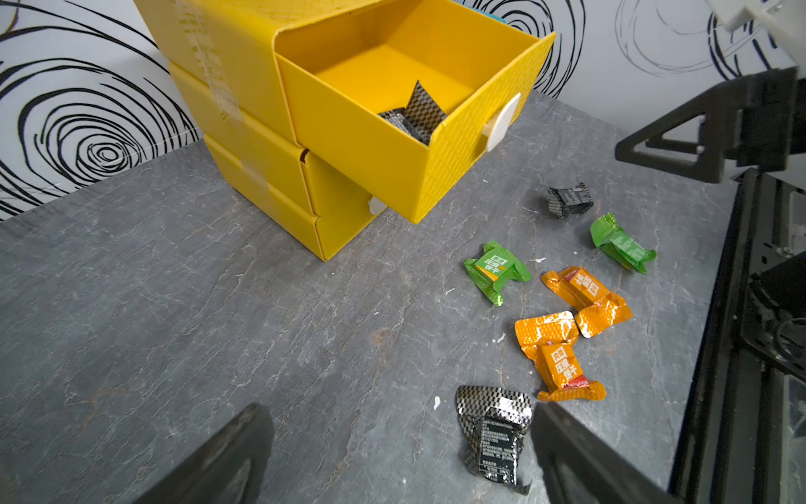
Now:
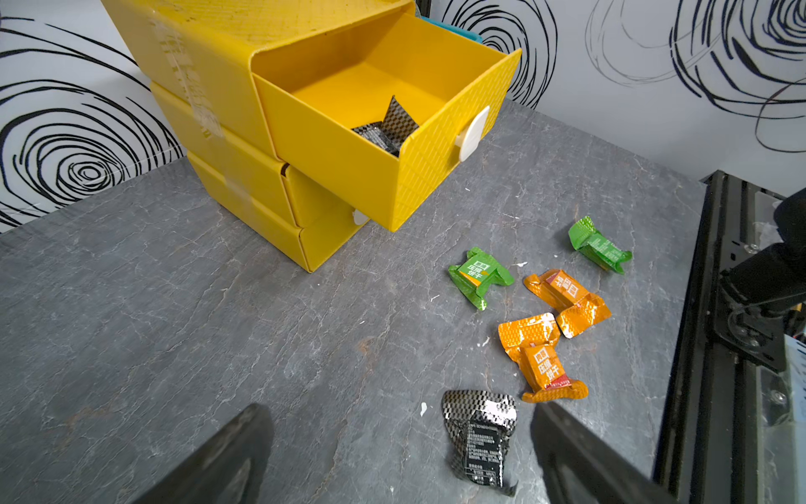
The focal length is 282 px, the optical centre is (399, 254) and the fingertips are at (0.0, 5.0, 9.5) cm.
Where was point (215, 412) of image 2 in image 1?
[231, 396]
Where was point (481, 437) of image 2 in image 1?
[496, 434]
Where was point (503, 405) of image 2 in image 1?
[518, 403]
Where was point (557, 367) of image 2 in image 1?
[575, 367]
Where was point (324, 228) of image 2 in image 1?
[340, 217]
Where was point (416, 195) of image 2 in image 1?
[441, 185]
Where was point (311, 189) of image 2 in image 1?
[330, 177]
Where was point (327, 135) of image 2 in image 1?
[352, 119]
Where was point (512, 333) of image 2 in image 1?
[529, 330]
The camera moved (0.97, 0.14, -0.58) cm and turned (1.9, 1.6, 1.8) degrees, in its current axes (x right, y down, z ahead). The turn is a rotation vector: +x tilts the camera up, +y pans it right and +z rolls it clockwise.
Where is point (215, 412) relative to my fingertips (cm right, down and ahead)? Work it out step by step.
Same point in image 1: (231, 396)
Lens distortion: small
Corrected for the turn = (231, 396) rotated by (-1.9, -1.6, -1.8) degrees = (222, 416)
Disparity in x = 222 - 215 = 7 px, too small to triangulate
Depth ≈ 25.8 cm
Right of the camera ≈ -16.9 cm
Down from the camera ≈ 13.5 cm
From the fingertips = (right, down, depth) - fingertips = (-16.9, 13.5, 25.8) - (0.0, 5.0, 9.5) = (-16.9, 8.5, 16.3) cm
Between the fingers? no
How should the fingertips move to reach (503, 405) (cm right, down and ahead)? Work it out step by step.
Same point in image 1: (518, 403)
Lens distortion: small
Corrected for the turn = (518, 403) rotated by (-1.9, -1.6, -1.8) degrees = (516, 410)
Disparity in x = 516 - 503 = 13 px
Pixels from centre = 516 - 399 = 117 px
Depth = (focal length * move right - pixels from centre * move ahead) / disparity = (282 * 0.97 - 117 * (-0.58)) / 13 = (273.54 - (-67.86)) / 13 = 341.4 / 13 = 26.3 cm
Right of the camera ≈ 9.7 cm
Down from the camera ≈ 13.2 cm
From the fingertips = (right, down, depth) - fingertips = (9.7, 13.2, 26.3) - (0.0, 5.0, 9.5) = (9.7, 8.2, 16.8) cm
Between the fingers? no
